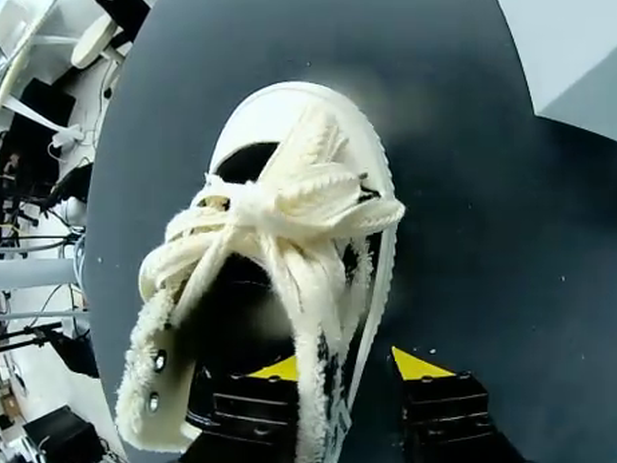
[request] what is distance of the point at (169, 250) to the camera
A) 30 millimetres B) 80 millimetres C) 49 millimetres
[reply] B)
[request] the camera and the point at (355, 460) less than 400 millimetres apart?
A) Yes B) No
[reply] A)
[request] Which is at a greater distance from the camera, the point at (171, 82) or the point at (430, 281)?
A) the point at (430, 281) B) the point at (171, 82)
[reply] B)
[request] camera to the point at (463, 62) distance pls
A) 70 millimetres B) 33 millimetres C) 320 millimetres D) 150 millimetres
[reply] D)
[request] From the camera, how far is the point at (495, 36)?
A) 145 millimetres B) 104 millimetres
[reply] A)
